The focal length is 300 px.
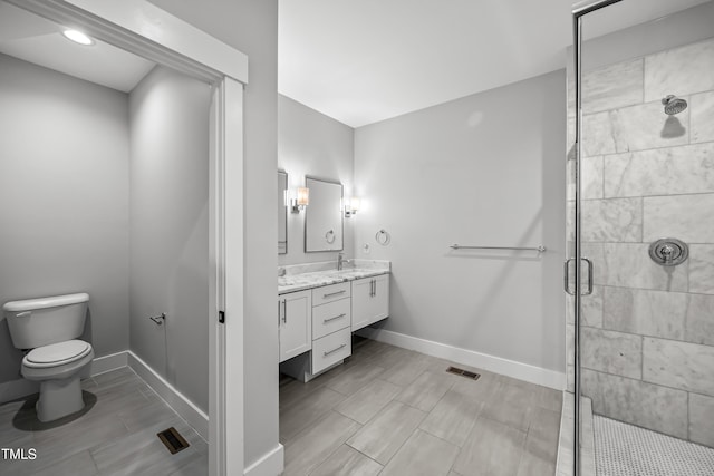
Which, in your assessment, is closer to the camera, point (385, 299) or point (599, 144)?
point (599, 144)

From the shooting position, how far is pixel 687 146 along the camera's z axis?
4.42ft

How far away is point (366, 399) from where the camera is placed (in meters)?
2.22

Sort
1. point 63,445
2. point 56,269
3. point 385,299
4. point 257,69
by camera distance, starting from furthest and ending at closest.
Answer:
point 385,299 > point 56,269 > point 63,445 > point 257,69

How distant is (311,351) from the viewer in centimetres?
242

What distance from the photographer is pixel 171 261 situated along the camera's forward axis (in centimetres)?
207

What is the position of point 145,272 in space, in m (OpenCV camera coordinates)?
(-1.71, 0.28, 2.41)

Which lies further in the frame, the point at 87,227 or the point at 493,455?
the point at 87,227

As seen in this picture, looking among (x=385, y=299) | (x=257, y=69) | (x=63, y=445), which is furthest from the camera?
(x=385, y=299)

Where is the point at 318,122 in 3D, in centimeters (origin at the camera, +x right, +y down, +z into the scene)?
(-41, -124, 318)

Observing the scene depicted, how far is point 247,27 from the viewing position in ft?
4.59

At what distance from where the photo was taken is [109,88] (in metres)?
2.57

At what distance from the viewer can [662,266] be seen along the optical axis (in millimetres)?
1472

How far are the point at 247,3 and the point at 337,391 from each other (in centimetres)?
251

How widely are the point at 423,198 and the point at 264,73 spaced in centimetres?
201

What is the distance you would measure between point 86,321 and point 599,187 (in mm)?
3784

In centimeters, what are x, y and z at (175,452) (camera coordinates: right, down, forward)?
(-103, 121, 169)

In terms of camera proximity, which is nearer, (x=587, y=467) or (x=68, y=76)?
(x=587, y=467)

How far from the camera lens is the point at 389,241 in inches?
131

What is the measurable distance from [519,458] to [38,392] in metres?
3.34

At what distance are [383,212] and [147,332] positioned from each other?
244 cm

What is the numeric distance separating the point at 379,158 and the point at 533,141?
153 centimetres

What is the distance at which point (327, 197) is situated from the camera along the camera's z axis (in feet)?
10.7
